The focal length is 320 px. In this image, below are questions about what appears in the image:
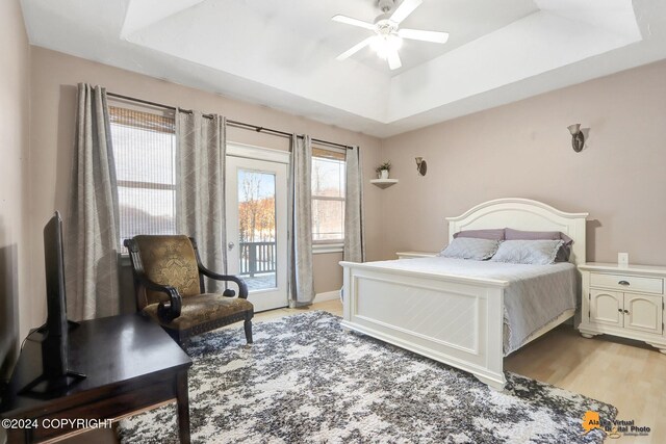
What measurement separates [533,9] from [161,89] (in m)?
3.74

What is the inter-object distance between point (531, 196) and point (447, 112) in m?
1.51

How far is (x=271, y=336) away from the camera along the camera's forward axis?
10.2 ft

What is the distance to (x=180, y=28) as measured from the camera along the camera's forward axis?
278 centimetres

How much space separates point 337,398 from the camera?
1.97 meters

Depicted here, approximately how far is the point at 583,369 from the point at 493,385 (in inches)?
35.4

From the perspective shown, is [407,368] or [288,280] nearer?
[407,368]

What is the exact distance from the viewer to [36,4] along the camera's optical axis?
2186 millimetres

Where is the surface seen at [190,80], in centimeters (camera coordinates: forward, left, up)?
(329, 148, 147)

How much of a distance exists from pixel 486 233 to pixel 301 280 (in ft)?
7.95

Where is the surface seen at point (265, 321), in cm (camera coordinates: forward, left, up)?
(358, 76, -113)

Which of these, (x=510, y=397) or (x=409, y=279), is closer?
(x=510, y=397)

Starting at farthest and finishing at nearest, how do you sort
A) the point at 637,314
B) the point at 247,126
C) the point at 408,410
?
the point at 247,126
the point at 637,314
the point at 408,410

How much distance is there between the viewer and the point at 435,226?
472 centimetres

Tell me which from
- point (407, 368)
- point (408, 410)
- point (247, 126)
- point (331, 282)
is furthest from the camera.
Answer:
point (331, 282)

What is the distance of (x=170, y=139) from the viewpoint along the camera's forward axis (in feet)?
10.8

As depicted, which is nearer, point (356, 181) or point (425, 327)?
point (425, 327)

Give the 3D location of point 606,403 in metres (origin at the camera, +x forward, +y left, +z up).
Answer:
(1.91, -1.65, -1.10)

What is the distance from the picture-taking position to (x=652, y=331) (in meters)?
2.75

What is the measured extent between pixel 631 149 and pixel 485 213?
4.92 ft

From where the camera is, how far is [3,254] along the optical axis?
5.47 ft

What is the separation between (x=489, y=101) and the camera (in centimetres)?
388

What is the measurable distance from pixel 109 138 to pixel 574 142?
466cm
